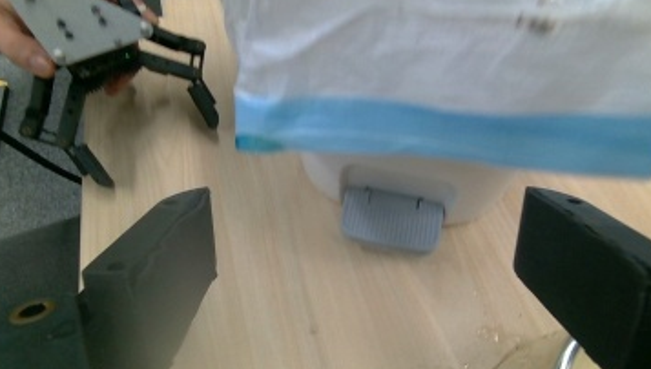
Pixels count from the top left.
Q1. Which is at less depth: the liner at (x=454, y=48) or the point at (x=62, y=141)?
A1. liner at (x=454, y=48)

Q2. Which has more distance from the camera: the point at (x=568, y=357) or the point at (x=564, y=81)?
A2. point at (x=568, y=357)

Q3. Which has more distance from the camera: the point at (x=622, y=145) or the point at (x=385, y=105)?
A3. point at (x=385, y=105)

Q4. The point at (x=529, y=147) is how far from the camera (millimeters)? Just the number.
A4. 121

Q5. Report the depth value at the point at (x=546, y=148). Report lengths in millimeters. Just the number.
A5. 119

Q6. Checking: how far is the point at (x=529, y=147) from the liner at (x=454, y=48) (millimeters)? Just the number.
A6. 38

